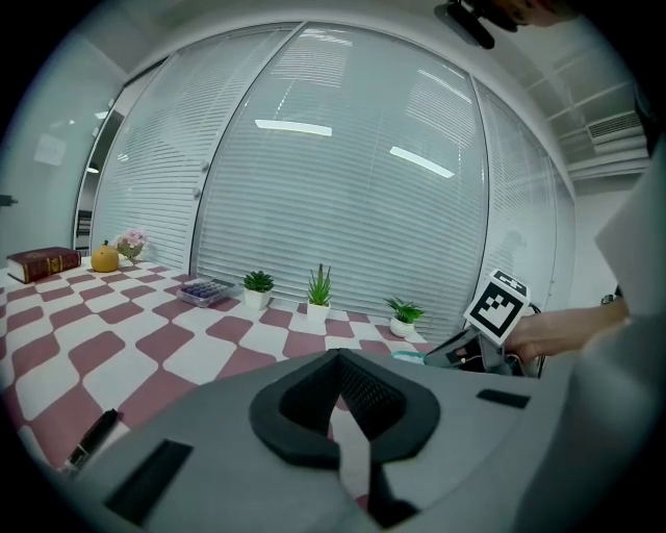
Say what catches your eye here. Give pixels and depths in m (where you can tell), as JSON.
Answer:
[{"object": "calculator", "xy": [205, 293], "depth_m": 0.283}, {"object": "pen", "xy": [92, 438]}]

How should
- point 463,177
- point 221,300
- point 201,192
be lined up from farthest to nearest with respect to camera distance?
point 463,177, point 201,192, point 221,300

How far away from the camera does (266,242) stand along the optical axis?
461 millimetres

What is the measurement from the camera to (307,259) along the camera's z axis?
18.84 inches

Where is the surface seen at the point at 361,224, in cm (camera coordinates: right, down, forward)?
(8.3, -14.6, 47.6)

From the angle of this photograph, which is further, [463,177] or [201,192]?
[463,177]

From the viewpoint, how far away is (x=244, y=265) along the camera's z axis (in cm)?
46.3

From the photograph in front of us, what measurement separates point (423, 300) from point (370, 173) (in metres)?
0.474

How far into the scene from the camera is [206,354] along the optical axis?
16.5cm

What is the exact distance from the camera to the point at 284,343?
0.252 meters

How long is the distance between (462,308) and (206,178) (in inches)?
42.37

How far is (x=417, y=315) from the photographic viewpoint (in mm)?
343

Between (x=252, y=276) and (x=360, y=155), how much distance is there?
0.490 meters

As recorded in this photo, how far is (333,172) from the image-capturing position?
1.464 ft

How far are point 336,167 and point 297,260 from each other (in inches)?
12.76

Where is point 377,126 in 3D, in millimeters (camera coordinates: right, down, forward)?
(148, -510, 428)

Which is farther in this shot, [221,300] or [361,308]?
[361,308]

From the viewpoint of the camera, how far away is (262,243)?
46.0cm
